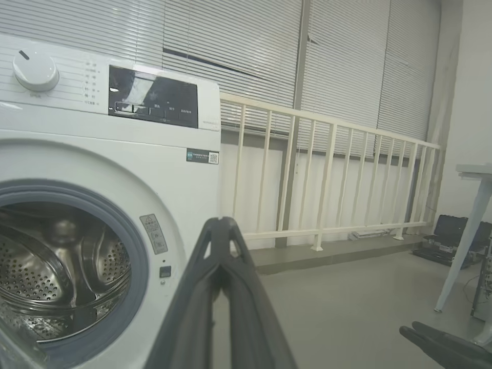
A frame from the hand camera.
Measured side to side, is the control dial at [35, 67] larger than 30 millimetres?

yes

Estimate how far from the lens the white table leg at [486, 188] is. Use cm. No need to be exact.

105 centimetres

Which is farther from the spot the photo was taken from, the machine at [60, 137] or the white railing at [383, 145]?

the white railing

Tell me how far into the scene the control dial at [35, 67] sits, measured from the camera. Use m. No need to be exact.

0.33 metres

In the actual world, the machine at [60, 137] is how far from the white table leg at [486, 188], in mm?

1515 millimetres

